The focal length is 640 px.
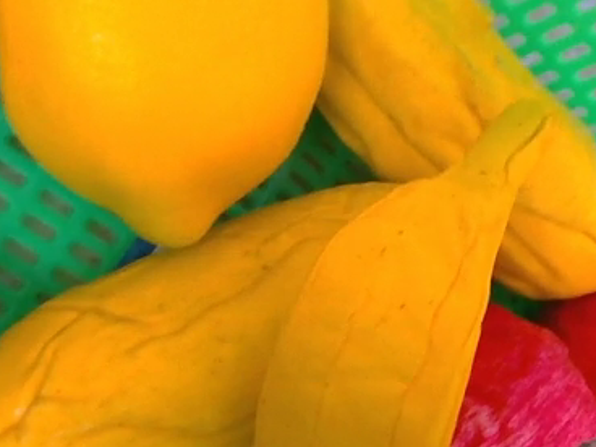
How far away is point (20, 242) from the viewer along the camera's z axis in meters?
0.147

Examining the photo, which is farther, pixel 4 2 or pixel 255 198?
pixel 255 198

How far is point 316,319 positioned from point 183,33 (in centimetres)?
5.0

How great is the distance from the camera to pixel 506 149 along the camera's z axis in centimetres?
12.6

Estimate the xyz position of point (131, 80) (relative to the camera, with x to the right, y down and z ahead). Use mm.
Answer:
(-26, -22, 103)

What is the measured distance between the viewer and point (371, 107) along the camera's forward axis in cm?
14.6

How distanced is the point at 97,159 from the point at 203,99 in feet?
0.067

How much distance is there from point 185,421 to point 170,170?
0.046m

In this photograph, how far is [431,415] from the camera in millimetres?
99

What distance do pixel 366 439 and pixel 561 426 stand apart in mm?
64

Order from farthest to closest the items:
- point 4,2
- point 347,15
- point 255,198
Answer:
point 255,198 > point 347,15 > point 4,2

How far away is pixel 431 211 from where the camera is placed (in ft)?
0.362

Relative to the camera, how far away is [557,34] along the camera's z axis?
0.156 metres

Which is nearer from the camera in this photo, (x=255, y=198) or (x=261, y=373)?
(x=261, y=373)

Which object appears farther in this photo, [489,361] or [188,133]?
[489,361]

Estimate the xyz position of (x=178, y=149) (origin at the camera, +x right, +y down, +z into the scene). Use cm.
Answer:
(-2.0, -1.2, 11.1)

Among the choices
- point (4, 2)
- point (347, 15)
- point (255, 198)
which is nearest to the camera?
point (4, 2)

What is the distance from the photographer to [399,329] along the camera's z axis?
0.102m

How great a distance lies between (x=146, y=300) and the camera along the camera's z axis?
123 millimetres

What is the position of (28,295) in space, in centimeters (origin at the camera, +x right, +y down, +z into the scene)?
(-6.1, 1.6, 14.7)

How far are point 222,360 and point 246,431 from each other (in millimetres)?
16

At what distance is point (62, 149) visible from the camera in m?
0.112

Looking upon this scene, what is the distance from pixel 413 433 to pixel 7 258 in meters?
0.099
